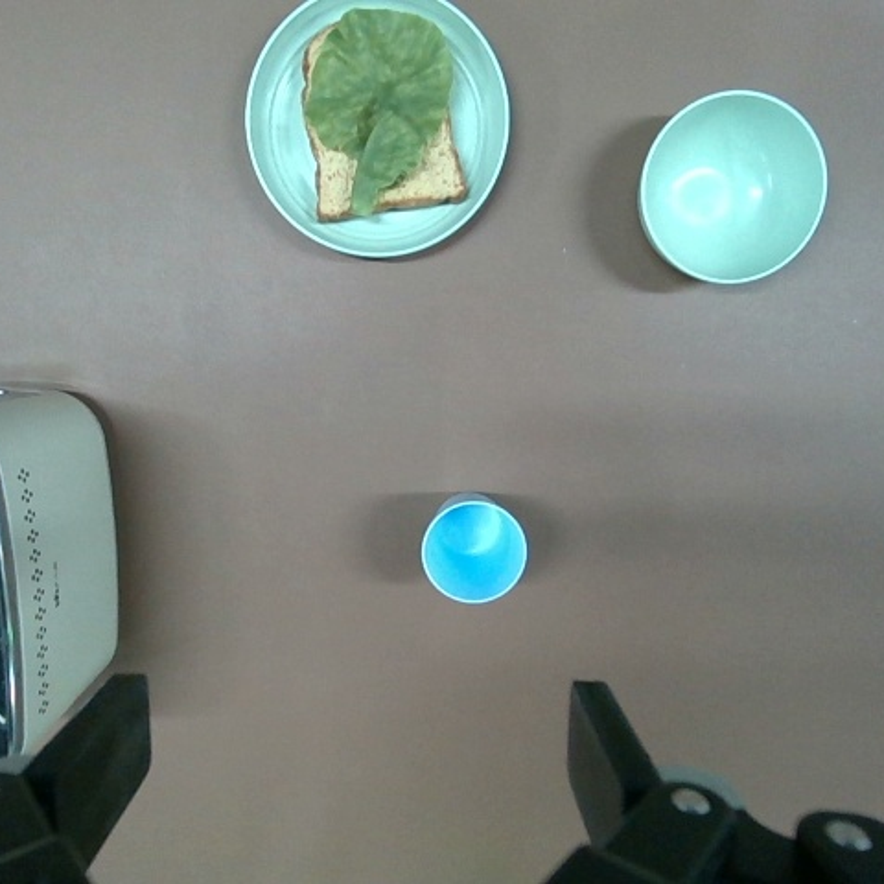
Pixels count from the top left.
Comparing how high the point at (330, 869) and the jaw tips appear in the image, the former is lower.
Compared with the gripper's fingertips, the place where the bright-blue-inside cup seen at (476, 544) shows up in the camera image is higher.
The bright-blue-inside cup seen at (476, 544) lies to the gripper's right.
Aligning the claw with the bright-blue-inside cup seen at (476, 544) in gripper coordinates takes 3 inches to the right and 2 inches down.
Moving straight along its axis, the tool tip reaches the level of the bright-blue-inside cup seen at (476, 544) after 17 inches.
